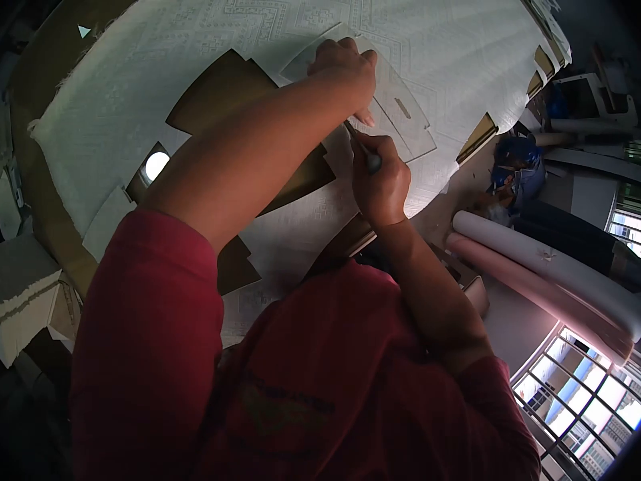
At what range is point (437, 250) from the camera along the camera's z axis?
1.364 m

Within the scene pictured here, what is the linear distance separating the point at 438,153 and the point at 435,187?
0.209ft

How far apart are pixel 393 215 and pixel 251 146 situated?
23.1cm

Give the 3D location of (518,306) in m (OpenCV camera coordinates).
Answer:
(1.295, 0.435, 1.170)

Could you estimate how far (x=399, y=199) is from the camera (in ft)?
1.038

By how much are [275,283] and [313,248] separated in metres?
0.081

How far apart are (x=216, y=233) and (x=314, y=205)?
24.8cm

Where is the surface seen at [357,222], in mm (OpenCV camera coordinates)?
(69, -33, 451)

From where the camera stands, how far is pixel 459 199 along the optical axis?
57.78 inches

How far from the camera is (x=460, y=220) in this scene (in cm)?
140.7

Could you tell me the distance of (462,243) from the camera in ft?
4.302

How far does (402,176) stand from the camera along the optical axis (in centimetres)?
29.1

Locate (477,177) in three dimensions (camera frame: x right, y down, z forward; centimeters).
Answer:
(114.4, -45.2, 148.2)

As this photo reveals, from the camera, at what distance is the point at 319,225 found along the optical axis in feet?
1.255

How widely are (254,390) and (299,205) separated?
27.6 centimetres

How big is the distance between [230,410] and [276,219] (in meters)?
0.285

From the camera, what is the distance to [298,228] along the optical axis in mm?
377

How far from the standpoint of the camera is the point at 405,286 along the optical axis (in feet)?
1.063
